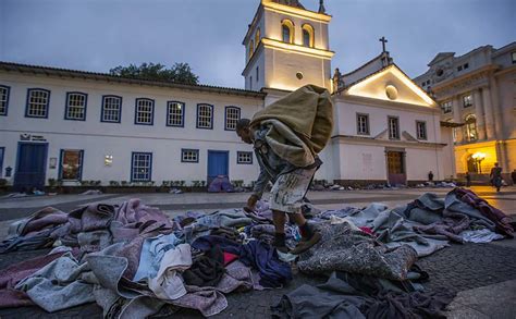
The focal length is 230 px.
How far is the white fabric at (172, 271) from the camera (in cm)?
153.3
